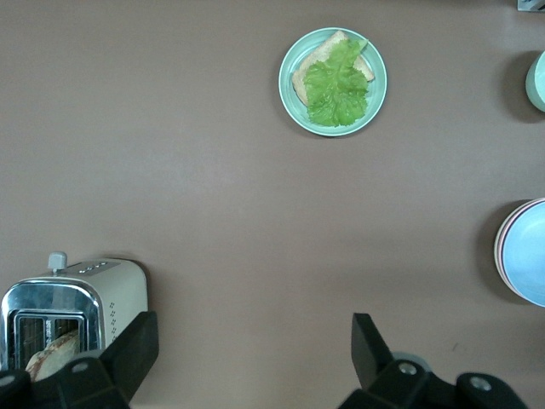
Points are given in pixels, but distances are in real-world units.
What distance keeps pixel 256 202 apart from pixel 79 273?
319 millimetres

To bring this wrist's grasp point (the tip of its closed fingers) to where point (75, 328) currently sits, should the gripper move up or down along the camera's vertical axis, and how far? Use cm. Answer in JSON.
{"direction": "down", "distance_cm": 11.9}

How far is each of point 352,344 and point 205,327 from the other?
21.72 inches

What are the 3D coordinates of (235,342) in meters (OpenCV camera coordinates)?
(-0.078, 0.262, 0.645)

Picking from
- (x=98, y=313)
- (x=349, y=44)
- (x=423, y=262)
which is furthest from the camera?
(x=423, y=262)

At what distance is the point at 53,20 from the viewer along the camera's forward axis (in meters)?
0.629

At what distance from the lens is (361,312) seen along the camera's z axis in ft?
2.087

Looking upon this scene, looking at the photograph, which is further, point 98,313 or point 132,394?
point 98,313

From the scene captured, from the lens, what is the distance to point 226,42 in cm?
62.4

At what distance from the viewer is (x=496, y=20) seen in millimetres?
611

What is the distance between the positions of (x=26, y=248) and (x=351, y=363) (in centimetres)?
67.8

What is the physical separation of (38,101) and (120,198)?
247mm

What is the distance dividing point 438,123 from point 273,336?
0.514 m

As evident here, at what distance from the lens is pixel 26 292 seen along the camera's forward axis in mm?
475

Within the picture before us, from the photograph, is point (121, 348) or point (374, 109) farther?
point (374, 109)

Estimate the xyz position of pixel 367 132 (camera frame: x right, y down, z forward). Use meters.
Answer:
(0.175, -0.143, 0.624)

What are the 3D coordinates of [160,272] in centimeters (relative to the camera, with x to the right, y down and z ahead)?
(-22.4, 12.5, 64.4)

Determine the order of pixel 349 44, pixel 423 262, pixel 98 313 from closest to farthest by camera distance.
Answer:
pixel 98 313 < pixel 349 44 < pixel 423 262

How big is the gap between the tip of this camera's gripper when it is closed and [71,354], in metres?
0.448

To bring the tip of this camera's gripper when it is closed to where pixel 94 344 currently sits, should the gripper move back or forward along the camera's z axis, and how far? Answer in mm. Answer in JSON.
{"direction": "forward", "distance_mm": 311}

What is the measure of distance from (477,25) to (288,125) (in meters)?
0.400

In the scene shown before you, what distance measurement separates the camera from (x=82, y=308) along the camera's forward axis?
1.555 feet

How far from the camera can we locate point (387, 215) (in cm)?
62.9

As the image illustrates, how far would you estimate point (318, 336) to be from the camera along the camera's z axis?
64.0 centimetres

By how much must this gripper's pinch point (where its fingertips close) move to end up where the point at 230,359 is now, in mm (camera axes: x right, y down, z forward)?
(-78, 235, 482)

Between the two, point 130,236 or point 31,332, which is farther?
point 130,236

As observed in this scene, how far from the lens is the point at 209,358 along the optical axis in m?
0.648
